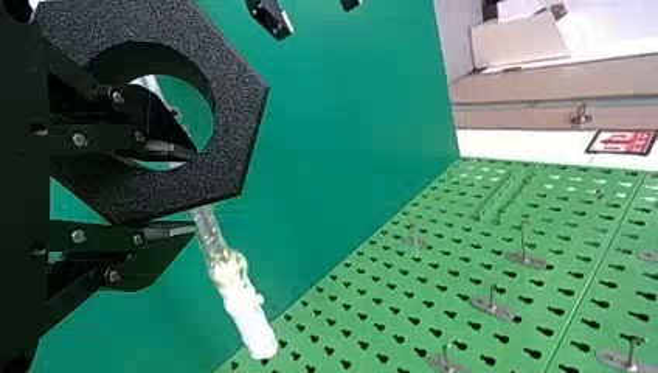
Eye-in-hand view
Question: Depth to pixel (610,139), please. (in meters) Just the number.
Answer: 1.22

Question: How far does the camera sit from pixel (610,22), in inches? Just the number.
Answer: 87

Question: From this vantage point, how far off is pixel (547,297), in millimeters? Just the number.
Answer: 616

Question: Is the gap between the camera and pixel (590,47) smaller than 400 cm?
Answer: yep

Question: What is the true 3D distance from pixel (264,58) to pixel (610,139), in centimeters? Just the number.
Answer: 129

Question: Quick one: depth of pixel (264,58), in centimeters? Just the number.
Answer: 69

